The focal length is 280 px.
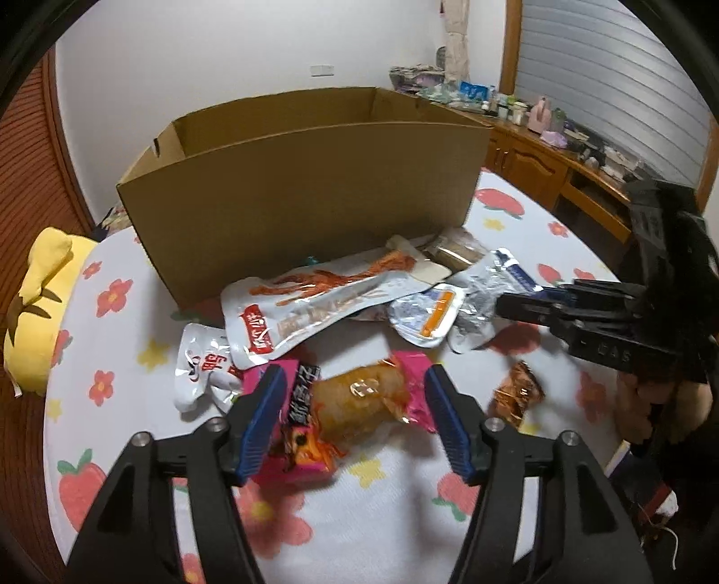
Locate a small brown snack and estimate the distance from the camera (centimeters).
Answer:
(514, 398), 14.2 centimeters

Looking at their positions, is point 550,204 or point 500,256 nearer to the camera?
point 500,256

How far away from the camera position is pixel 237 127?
0.976ft

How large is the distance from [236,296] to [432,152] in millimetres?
188

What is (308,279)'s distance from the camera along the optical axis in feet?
0.657

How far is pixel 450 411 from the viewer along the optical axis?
0.078 m

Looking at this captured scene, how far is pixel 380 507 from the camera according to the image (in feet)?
0.393

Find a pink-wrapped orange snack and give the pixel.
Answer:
(363,400)

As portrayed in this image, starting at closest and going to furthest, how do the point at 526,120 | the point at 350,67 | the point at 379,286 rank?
the point at 379,286, the point at 526,120, the point at 350,67

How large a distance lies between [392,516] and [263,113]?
0.441 meters

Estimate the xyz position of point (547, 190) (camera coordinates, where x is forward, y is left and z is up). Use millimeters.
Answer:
(1014, -908, 510)

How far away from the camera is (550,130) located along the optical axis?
1056 millimetres

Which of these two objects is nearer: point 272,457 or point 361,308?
point 272,457

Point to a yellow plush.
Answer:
[36, 306]

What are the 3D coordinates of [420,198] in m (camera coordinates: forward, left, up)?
(0.231, -0.057, 0.089)

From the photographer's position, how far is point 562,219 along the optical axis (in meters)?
1.098

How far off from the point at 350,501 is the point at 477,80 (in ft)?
7.527

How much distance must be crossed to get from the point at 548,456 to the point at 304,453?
0.105 m

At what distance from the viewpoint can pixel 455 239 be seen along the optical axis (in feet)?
0.785

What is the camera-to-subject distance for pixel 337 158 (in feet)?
0.557

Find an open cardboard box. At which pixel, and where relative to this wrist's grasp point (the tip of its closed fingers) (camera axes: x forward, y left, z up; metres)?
[306,189], offset (0.048, 0.035, 0.110)
